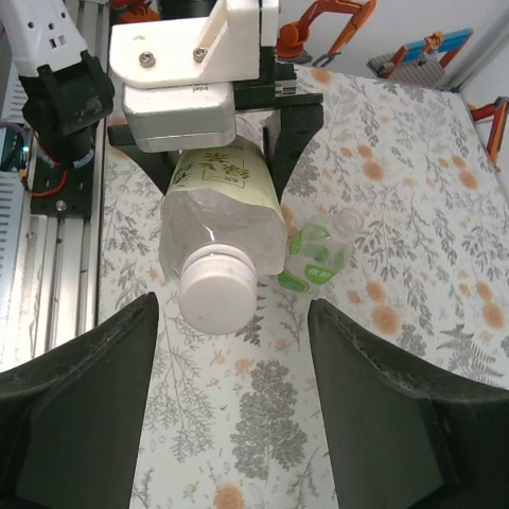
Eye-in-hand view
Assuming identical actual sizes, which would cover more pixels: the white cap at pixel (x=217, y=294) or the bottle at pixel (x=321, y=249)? The white cap
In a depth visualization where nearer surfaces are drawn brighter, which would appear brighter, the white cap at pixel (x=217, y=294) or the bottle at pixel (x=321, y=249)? The white cap
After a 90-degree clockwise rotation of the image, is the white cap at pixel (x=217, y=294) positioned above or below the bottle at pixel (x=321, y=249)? Above
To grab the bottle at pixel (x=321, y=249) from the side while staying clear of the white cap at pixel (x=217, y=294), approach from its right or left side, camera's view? Right
